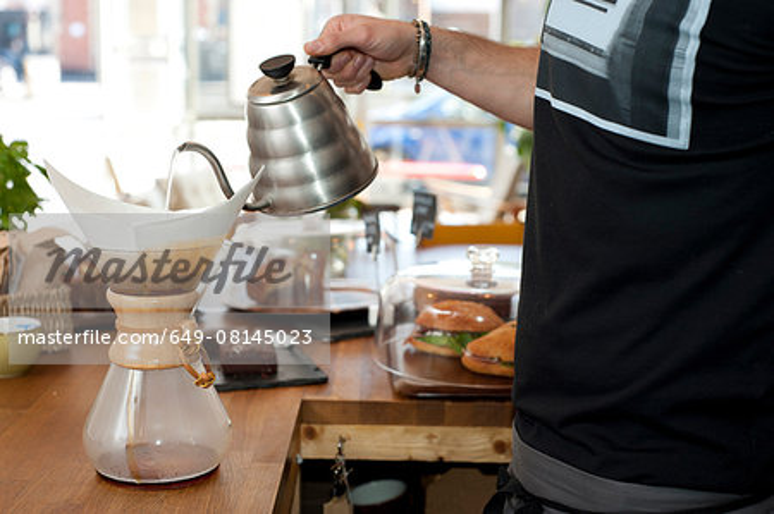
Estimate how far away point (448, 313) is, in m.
1.71
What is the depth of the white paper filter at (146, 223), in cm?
108.2
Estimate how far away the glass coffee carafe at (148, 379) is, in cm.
113.8
